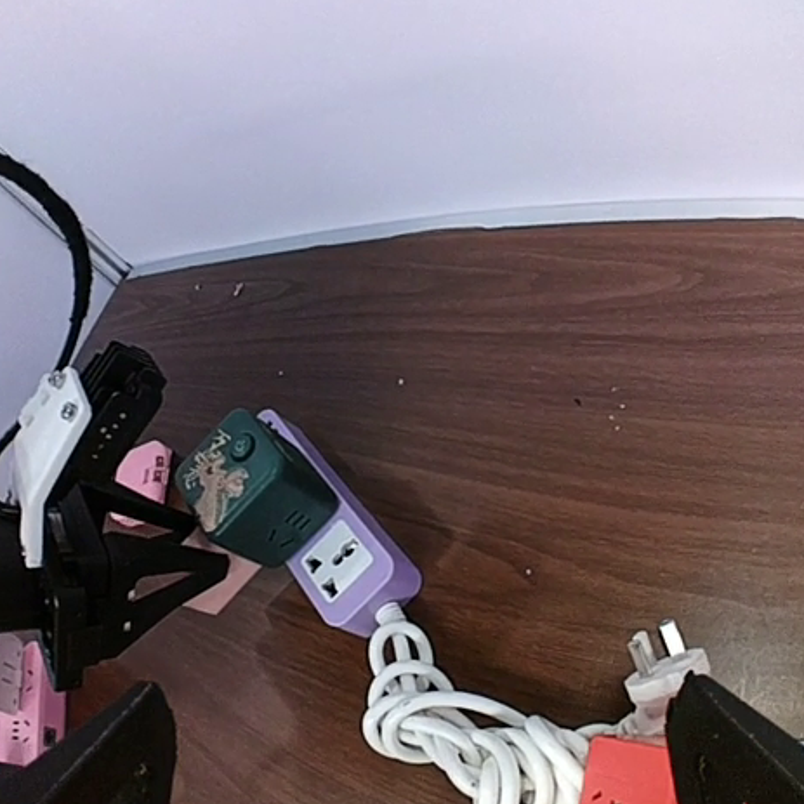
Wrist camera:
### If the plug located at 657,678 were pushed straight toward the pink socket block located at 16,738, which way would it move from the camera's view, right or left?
Left

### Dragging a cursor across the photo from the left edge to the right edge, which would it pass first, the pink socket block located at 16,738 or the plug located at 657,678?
The pink socket block

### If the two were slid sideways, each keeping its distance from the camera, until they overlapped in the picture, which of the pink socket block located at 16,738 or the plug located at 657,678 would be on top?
The plug

